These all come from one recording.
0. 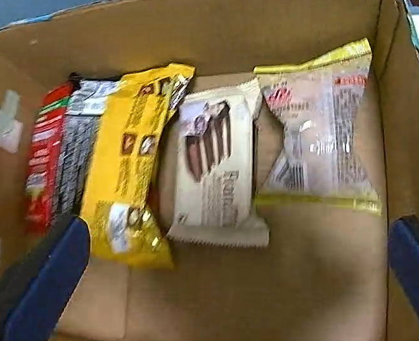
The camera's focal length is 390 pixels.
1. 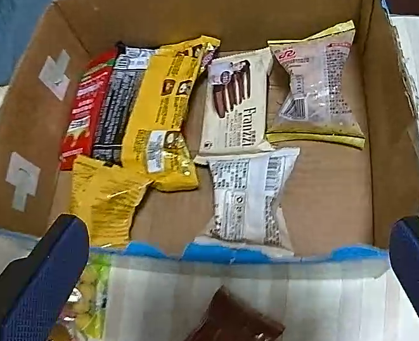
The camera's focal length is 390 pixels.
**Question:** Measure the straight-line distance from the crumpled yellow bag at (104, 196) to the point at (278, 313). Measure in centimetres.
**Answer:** 17.1

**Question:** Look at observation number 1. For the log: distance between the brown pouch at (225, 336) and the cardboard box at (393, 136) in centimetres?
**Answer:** 20.3

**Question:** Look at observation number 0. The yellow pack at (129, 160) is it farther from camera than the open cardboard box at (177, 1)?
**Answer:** yes

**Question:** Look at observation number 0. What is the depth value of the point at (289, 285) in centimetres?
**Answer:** 26.1

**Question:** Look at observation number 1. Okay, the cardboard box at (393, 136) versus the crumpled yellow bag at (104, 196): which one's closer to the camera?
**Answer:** cardboard box

